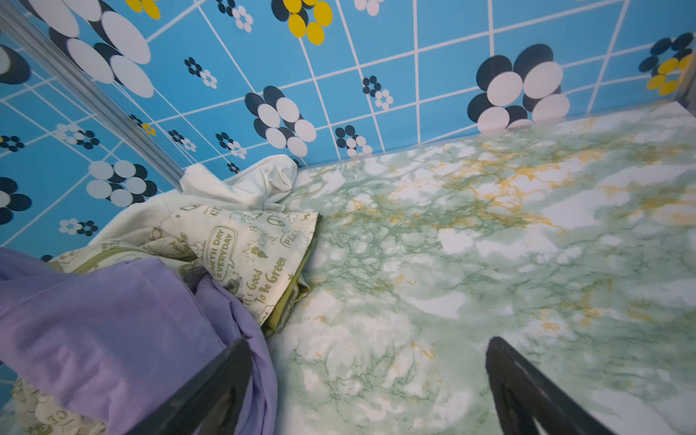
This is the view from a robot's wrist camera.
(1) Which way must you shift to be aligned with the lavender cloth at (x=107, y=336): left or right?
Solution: left
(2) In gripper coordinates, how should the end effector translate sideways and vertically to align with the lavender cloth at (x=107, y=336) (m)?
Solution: 0.227 left, then 0.101 down
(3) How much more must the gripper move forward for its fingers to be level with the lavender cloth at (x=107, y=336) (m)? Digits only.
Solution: 0.086
